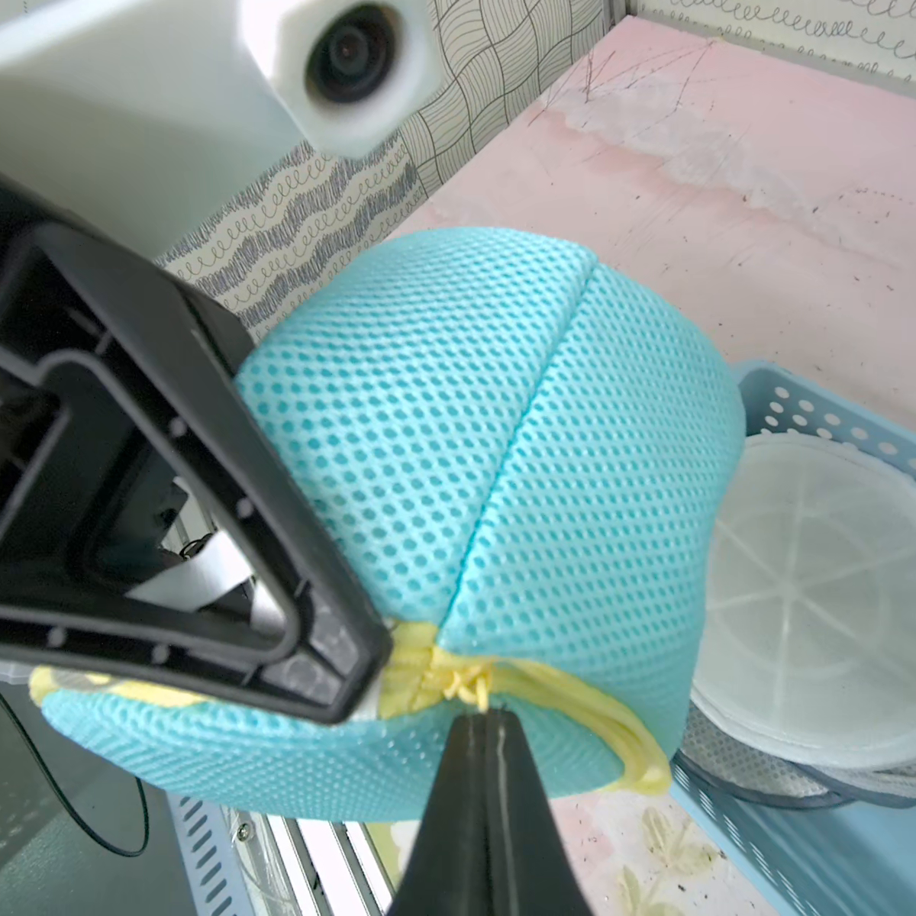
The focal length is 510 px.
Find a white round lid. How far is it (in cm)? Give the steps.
Position in the image: (849, 650)
Edges: (835, 765), (872, 458)
Span in pixels = sqrt((872 - 835)^2 + (765 - 458)^2) = 309 px
Actual span: about 15.3 cm
Distance = focal length * actual span / span in pixels = 510 * 15.3 / 309 = 25.3 cm
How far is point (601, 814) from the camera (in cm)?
31.3
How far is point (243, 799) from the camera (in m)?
0.104
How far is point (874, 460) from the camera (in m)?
0.291
